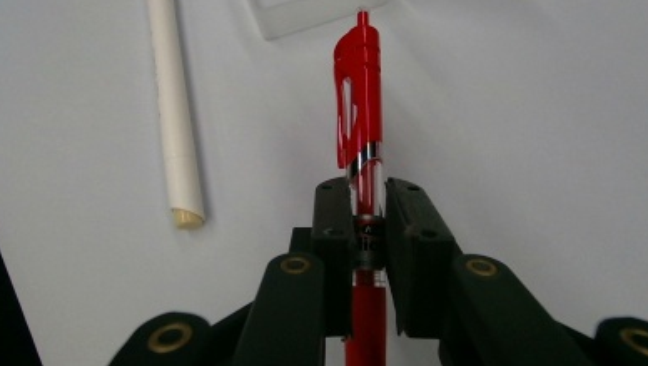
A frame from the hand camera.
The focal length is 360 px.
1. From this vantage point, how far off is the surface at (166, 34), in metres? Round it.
I'd say 0.18 metres.
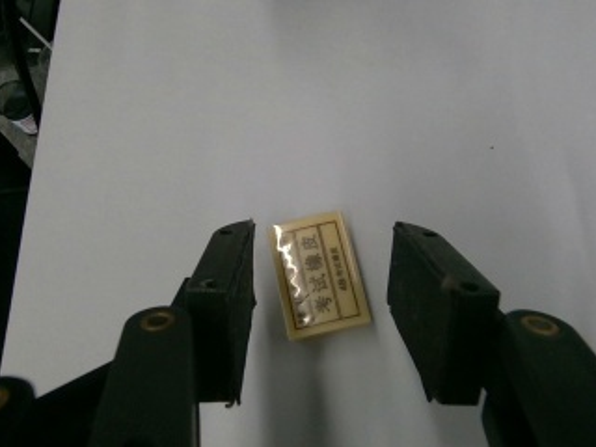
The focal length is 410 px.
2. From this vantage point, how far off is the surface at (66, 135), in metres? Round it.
I'd say 0.15 metres.
